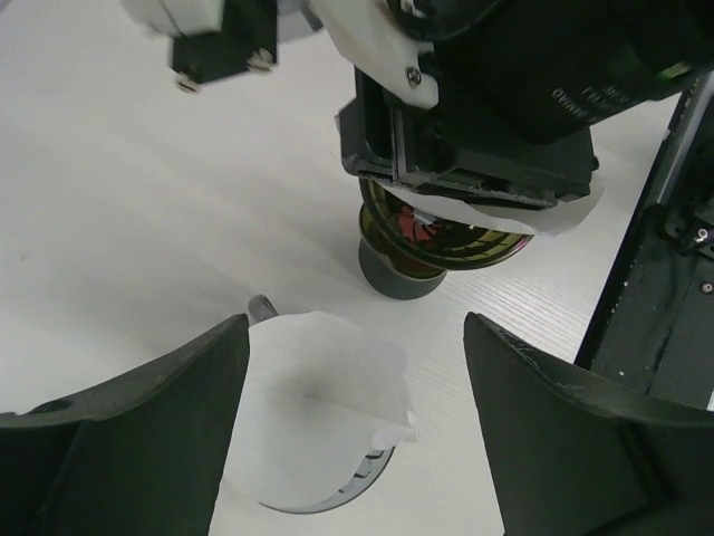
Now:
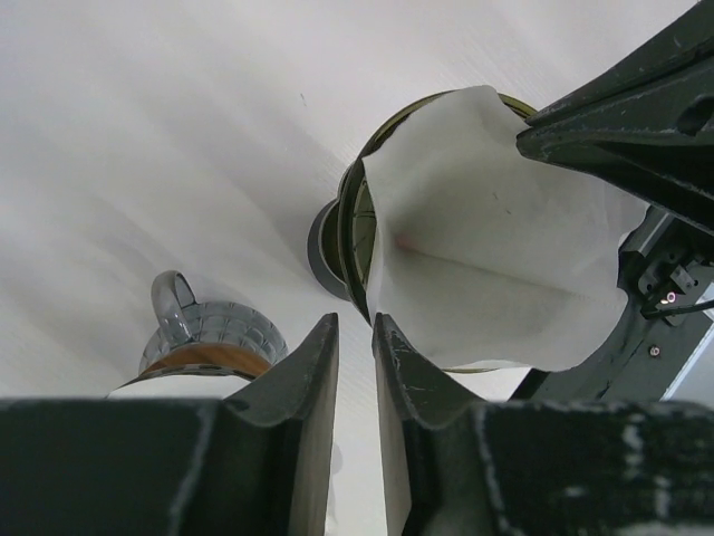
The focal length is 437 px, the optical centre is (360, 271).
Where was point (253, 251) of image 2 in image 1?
[318, 277]
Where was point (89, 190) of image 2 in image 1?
[190, 259]
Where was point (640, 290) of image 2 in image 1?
[670, 235]
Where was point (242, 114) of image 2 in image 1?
[288, 177]
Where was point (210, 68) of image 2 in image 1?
[259, 152]
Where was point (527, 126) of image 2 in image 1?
moved
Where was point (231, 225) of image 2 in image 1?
[297, 261]
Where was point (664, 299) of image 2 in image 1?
[696, 237]
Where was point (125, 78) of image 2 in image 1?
[202, 175]
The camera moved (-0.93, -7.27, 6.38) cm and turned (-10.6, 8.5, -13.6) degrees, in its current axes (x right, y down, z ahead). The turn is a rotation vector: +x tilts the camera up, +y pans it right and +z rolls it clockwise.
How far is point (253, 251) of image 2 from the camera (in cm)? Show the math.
In image 1: (318, 277)
Lens distortion: small
With the camera's turn undone = (318, 277) rotated by (10.6, -8.5, 13.6) degrees = (260, 177)
Parallax in y = 177 - 251 = -74 px
Pixels from centre = 177 - 271 = -94 px
Depth = (focal length · move down - pixels from centre · move ahead) / parallax = (437 · (-7.27) - (-94) · 6.38) / (-74) = (-3176.99 - (-599.72)) / (-74) = -2577.27 / (-74) = 34.8 cm
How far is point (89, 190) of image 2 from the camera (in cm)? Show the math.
In image 1: (190, 259)
Lens distortion: small
With the camera's turn undone = (190, 259) rotated by (10.6, -8.5, 13.6) degrees = (122, 121)
Parallax in y = 121 - 190 = -69 px
Pixels from centre = 121 - 271 = -150 px
Depth = (focal length · move down - pixels from centre · move ahead) / parallax = (437 · (-7.27) - (-150) · 6.38) / (-69) = (-3176.99 - (-957)) / (-69) = -2219.99 / (-69) = 32.2 cm
